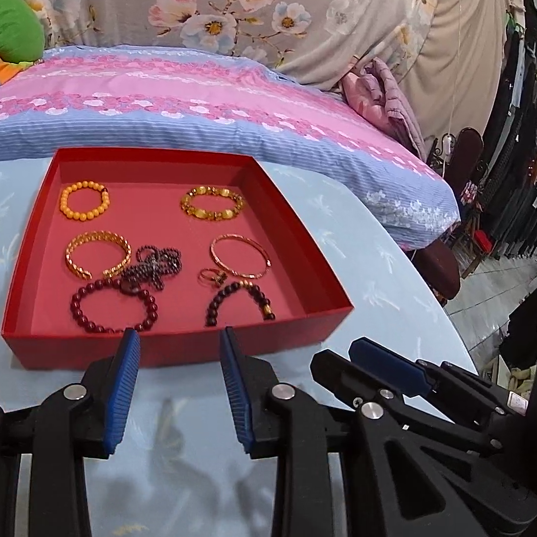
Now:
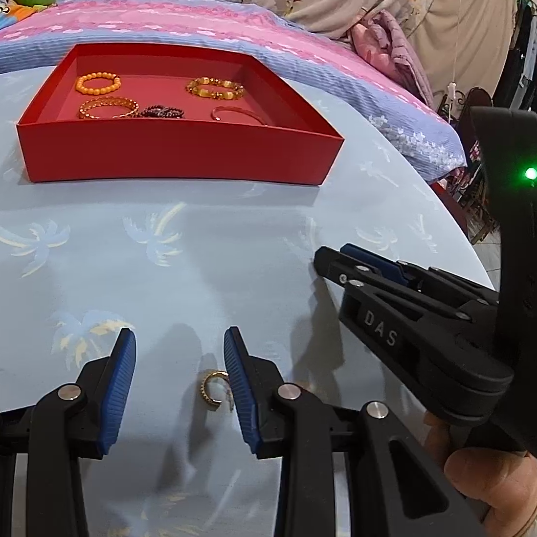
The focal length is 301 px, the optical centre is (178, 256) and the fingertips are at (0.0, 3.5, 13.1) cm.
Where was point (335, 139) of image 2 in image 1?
[344, 310]
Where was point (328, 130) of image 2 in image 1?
[337, 297]
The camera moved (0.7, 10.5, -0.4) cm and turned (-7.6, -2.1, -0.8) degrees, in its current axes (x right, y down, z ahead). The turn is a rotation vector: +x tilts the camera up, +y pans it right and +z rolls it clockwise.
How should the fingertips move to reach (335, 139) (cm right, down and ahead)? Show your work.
Same point in image 1: (344, 310)
Lens distortion: too large to triangulate
Depth by eye ≈ 19.6 cm
Right of the camera ≈ 12.1 cm
Down from the camera ≈ -9.0 cm
Offset = (right, down, depth) − fingertips = (12.1, -9.0, 19.6) − (0.0, 3.5, 13.1) = (12.1, -12.5, 6.5) cm
If I closed now, would that point be between the fingertips? no
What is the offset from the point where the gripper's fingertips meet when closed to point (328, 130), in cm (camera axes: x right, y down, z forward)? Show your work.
Same point in image 1: (337, 297)
Lens distortion: too large to triangulate
Depth by eye ≈ 21.4 cm
Right of the camera ≈ 12.6 cm
Down from the camera ≈ -10.5 cm
Offset = (right, down, depth) − fingertips = (12.6, -10.5, 21.4) − (0.0, 3.5, 13.1) = (12.6, -14.0, 8.3) cm
If I closed now, would that point be between the fingertips? no
